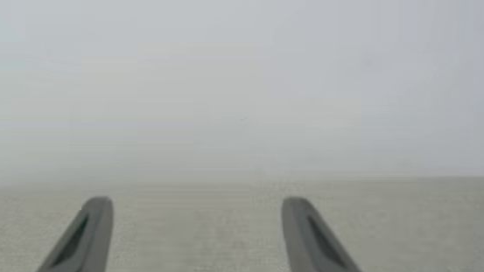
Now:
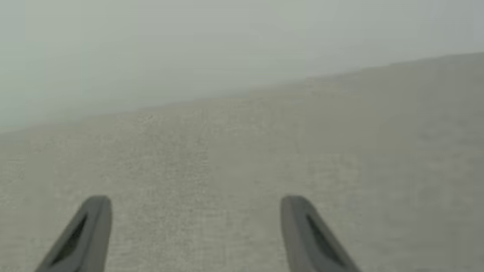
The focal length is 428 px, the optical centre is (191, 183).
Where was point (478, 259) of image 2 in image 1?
out of view
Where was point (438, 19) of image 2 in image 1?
[472, 134]
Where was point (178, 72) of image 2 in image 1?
[202, 148]
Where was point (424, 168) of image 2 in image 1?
out of view
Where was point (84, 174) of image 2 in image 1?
hidden
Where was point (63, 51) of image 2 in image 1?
[89, 111]
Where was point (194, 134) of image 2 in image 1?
[217, 228]
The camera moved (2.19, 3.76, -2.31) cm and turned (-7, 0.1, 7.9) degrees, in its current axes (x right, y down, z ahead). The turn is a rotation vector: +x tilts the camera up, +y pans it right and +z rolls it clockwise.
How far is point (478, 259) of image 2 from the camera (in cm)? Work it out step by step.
In image 1: out of view, so can't triangulate
Depth by eye ≈ 24.5 cm
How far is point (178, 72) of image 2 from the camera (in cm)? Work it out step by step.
In image 1: (202, 148)
Lens distortion: small
With the camera's turn undone = (202, 148) rotated by (7, -0.1, -7.9) degrees = (193, 94)
Parallax in y = 94 − 72 = 22 px
Pixels from centre = 94 − 183 = -89 px
Depth = (focal length × move down − pixels from centre × move ahead) / parallax = (428 × 3.76 − (-89) × (-2.31)) / 22 = (1609.28 − 205.59) / 22 = 1403.69 / 22 = 63.8 cm
